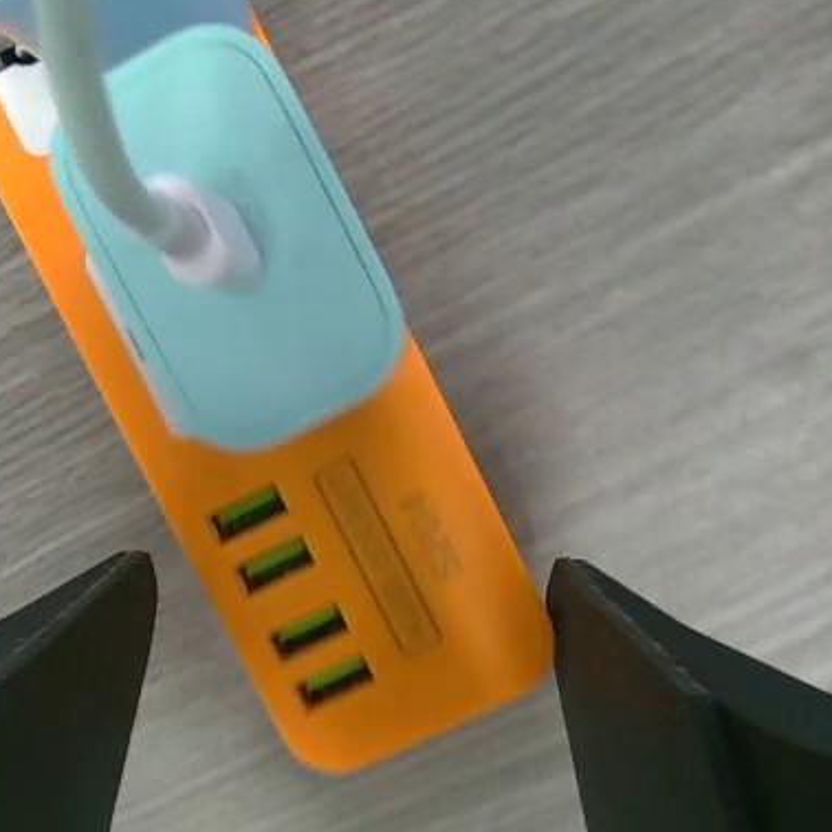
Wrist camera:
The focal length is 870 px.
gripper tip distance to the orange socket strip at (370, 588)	0.011 m.
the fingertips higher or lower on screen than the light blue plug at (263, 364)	Lower.
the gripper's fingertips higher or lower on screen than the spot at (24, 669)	Higher.
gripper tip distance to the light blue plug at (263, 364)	0.063 m.
